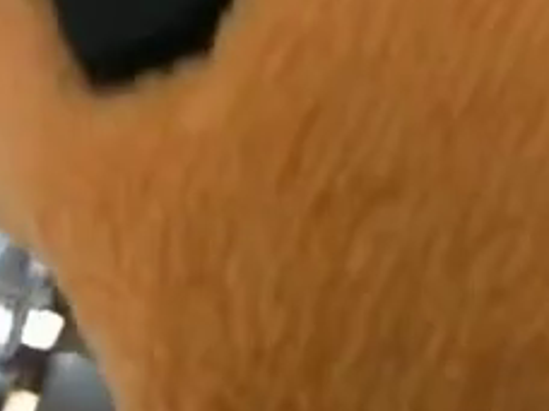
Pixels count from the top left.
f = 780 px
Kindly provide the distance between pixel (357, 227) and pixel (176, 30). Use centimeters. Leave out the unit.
1.9
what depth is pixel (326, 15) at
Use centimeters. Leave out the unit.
5.5
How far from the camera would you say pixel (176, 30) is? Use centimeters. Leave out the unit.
5.9
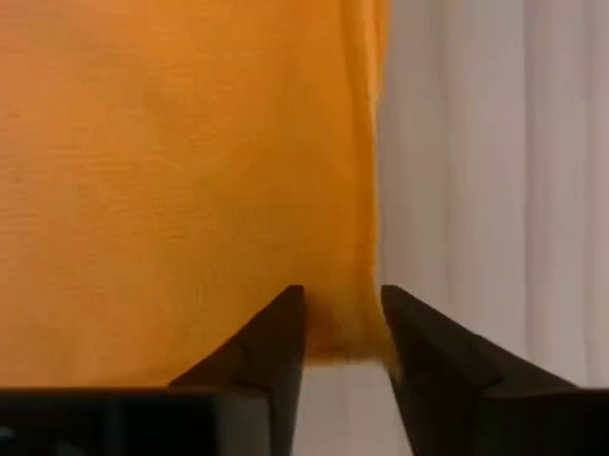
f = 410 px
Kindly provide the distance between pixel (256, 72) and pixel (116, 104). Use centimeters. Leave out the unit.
3.8
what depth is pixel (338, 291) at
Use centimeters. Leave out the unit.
12.4
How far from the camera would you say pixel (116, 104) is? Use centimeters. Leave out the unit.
10.5
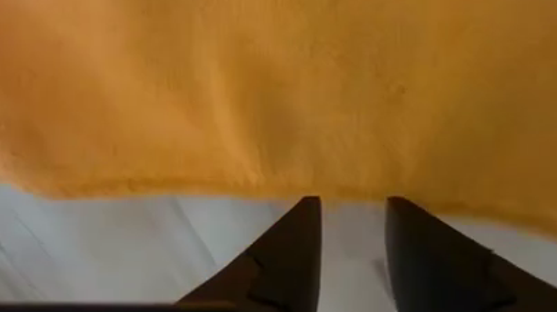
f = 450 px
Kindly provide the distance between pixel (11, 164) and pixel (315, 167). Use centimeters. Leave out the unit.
10.7
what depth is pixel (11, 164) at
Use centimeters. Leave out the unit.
15.9
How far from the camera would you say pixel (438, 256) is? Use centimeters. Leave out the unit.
7.2
